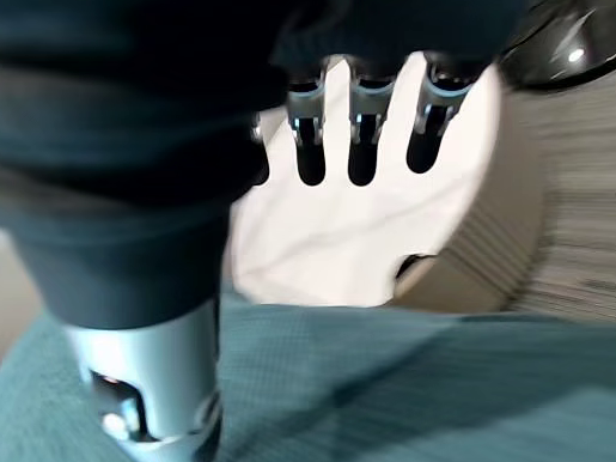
Q1. Does the spot at pixel (401, 441) fall at a range of less than 4 cm from the camera?
A1. No.

Q2. Does the spot at pixel (522, 286) fall at a range of less than 100 cm from the camera?
A2. Yes.

Q3. Does the spot at pixel (232, 198) fall at a range of less than 4 cm from the camera?
A3. No.

Q4. Does the spot at pixel (17, 116) fall at a range of less than 10 cm from the camera?
A4. Yes.

Q5. Does the spot at pixel (440, 391) fall at a range of less than 20 cm from the camera?
A5. Yes.

Q6. Does the spot at pixel (257, 249) fall at a range of less than 50 cm from the camera?
A6. No.

Q7. Where along the depth axis is the spot at pixel (330, 369), counting from the camera in centimetres?
A7. 10.4 cm.

Q8. Measure the spot at pixel (257, 249) to the spot at pixel (232, 198), straight line. (Unit: centimetres)
A8. 67.1 cm.

